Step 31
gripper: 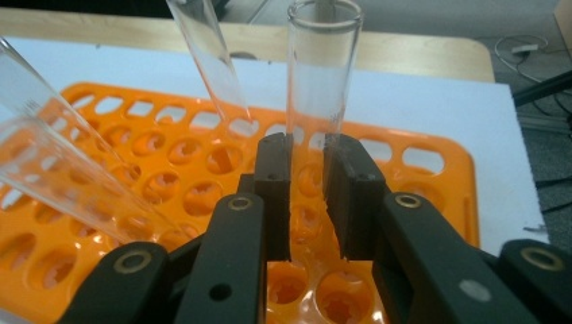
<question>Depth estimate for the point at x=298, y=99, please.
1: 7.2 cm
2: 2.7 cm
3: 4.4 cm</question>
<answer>1</answer>
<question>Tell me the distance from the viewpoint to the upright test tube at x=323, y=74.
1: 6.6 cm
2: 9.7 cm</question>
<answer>1</answer>
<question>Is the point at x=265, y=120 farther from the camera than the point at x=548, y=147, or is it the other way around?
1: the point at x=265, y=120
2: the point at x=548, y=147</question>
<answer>2</answer>
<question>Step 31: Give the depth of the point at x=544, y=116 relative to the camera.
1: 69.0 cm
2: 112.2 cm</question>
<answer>2</answer>
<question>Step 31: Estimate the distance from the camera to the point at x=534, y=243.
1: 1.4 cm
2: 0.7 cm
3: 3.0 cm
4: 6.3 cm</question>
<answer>4</answer>
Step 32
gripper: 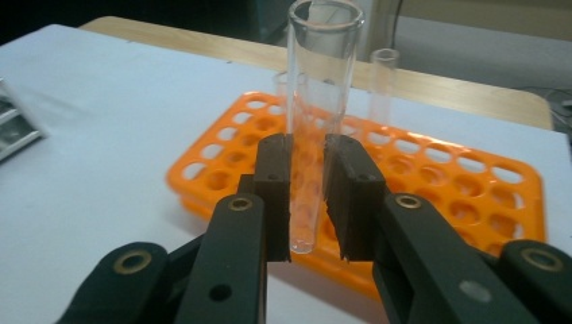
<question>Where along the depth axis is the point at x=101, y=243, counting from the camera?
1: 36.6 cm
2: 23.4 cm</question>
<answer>2</answer>
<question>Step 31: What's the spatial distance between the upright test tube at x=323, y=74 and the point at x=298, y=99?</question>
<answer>0.9 cm</answer>
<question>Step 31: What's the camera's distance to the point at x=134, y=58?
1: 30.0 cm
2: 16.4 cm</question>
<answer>1</answer>
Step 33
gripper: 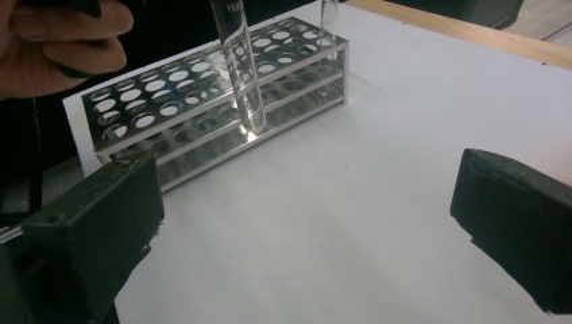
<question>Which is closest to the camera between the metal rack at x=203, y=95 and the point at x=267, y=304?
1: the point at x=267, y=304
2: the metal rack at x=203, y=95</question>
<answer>1</answer>
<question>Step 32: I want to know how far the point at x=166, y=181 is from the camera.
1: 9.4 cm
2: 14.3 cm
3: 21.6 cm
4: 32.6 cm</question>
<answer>3</answer>
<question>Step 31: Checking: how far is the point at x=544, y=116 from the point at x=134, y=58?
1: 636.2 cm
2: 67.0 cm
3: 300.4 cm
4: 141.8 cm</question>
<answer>4</answer>
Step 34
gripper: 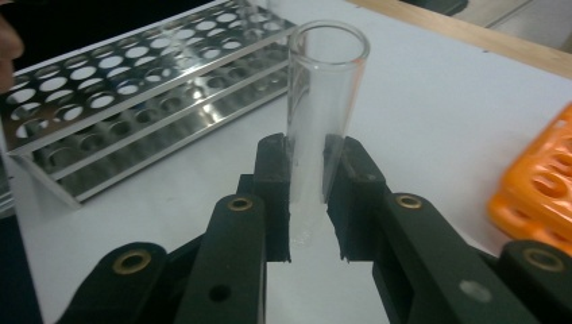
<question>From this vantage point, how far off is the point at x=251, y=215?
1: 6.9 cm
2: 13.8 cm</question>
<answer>1</answer>
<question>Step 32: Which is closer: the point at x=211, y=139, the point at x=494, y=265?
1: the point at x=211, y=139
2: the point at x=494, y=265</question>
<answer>2</answer>
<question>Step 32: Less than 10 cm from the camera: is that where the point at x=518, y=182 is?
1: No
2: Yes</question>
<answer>1</answer>
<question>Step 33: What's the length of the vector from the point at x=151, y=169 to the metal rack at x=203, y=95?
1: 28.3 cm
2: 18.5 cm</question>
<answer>2</answer>
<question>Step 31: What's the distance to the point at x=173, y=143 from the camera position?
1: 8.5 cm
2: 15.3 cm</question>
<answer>2</answer>
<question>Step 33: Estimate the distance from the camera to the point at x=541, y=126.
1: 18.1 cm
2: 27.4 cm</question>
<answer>2</answer>
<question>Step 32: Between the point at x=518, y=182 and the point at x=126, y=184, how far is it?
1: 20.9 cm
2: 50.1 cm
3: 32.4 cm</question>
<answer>3</answer>
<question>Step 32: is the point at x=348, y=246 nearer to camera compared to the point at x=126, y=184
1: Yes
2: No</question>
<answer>1</answer>
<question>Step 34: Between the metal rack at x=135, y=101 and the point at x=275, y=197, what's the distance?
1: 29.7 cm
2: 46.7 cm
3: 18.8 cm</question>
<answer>3</answer>
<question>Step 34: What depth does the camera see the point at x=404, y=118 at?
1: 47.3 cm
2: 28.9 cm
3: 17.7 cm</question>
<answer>2</answer>
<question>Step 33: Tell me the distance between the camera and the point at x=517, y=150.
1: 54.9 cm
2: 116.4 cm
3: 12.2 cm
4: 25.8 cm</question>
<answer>4</answer>
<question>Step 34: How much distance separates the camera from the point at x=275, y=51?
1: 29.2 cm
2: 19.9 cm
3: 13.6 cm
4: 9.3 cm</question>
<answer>1</answer>
